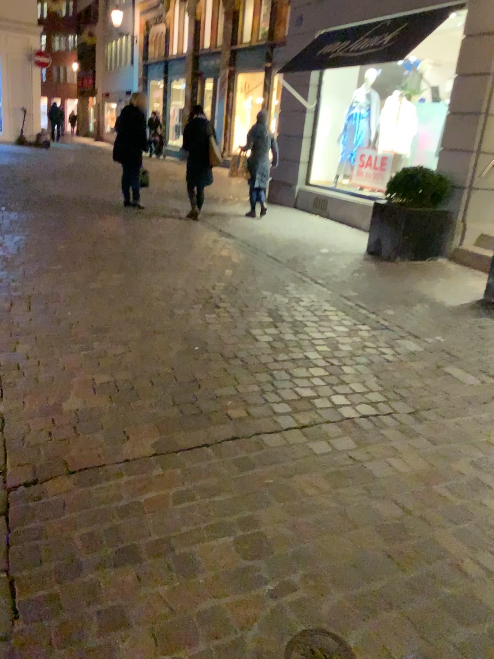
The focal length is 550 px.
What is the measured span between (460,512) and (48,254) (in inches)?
160

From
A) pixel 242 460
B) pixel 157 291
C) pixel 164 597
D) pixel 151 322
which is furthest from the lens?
pixel 157 291

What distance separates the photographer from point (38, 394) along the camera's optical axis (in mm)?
2588

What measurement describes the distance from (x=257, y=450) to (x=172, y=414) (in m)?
0.45

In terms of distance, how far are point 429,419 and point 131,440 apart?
1.45 metres

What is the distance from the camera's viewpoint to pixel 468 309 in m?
4.74

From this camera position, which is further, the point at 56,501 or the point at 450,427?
the point at 450,427

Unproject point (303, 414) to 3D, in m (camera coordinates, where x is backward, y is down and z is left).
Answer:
(-2.60, 0.44, -0.27)

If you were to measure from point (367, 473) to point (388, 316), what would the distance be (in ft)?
7.58

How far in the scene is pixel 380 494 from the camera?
207 centimetres

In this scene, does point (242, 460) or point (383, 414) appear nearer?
point (242, 460)

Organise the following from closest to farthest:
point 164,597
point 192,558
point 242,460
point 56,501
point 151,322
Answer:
point 164,597, point 192,558, point 56,501, point 242,460, point 151,322

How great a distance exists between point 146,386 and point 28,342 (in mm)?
895

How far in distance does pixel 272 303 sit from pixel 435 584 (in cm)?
273

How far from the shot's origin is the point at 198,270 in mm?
4855

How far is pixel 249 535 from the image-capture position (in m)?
1.81

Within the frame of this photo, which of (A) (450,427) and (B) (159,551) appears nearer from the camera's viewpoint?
(B) (159,551)

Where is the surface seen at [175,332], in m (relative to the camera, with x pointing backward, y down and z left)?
(-3.43, 0.06, 0.45)

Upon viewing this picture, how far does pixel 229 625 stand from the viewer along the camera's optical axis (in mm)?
1479

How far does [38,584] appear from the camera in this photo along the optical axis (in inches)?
61.9

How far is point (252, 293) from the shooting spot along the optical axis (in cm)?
440

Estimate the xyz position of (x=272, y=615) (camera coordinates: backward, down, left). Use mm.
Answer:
(-1521, 815, -74)

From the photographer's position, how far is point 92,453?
2.17 metres
